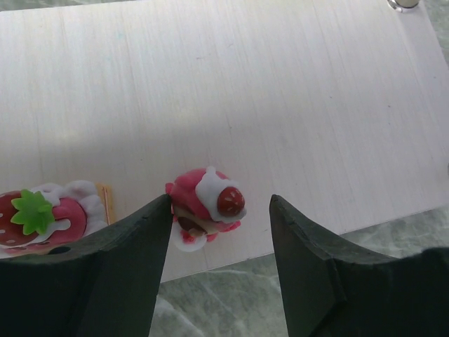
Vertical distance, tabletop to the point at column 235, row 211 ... 2 inches
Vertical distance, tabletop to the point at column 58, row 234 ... 2 inches
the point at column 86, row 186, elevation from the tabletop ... 1 inch
